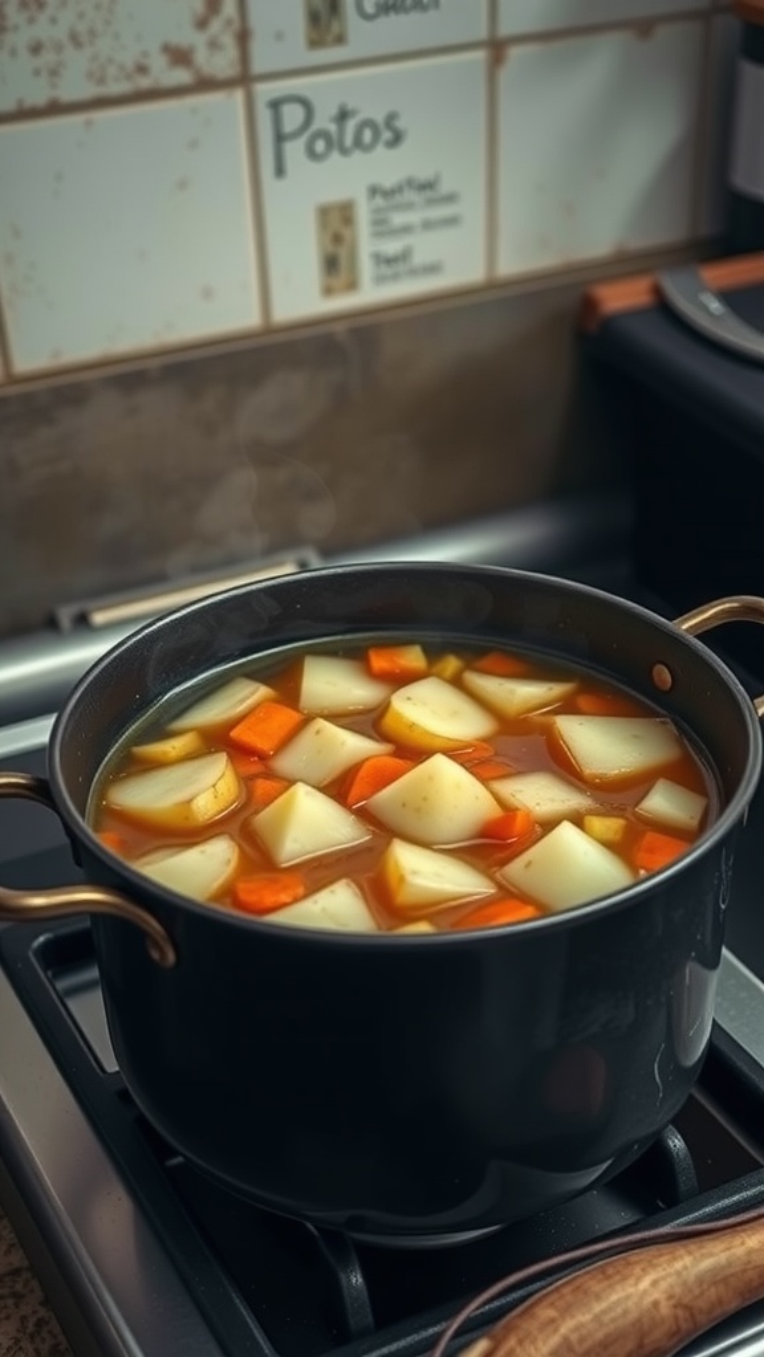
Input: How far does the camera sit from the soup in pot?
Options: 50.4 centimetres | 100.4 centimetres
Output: 100.4 centimetres
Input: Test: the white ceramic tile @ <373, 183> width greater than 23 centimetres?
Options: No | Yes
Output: No
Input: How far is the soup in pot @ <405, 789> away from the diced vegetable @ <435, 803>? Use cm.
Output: 1.4 centimetres.
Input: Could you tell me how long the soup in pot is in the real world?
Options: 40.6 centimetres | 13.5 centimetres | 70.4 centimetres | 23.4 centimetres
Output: 23.4 centimetres
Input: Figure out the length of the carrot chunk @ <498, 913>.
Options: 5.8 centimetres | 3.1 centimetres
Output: 3.1 centimetres
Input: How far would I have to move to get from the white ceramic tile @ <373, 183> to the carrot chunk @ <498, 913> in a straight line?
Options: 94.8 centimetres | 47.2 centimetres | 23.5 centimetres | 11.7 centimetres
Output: 47.2 centimetres
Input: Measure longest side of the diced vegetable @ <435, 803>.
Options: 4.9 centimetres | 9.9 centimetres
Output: 4.9 centimetres
